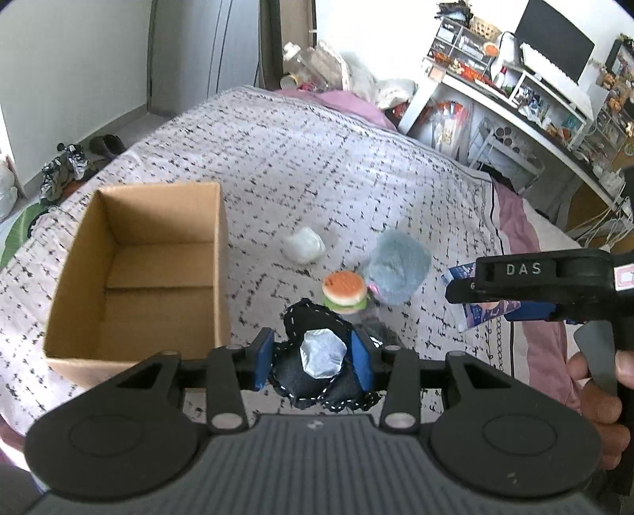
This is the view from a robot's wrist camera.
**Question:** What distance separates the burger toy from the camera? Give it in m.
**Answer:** 0.309 meters

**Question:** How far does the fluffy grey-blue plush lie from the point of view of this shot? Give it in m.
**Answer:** 0.304 meters

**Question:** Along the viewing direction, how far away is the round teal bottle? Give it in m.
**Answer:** I don't see a round teal bottle.

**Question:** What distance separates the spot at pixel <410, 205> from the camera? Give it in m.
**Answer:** 0.495 meters

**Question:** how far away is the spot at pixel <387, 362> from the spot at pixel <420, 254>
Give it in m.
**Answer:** 0.240 meters

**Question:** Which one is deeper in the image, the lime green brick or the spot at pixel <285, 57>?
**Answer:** I can't find the lime green brick in this picture.

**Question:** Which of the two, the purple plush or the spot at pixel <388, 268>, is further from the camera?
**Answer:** The camera can't see the purple plush from here.

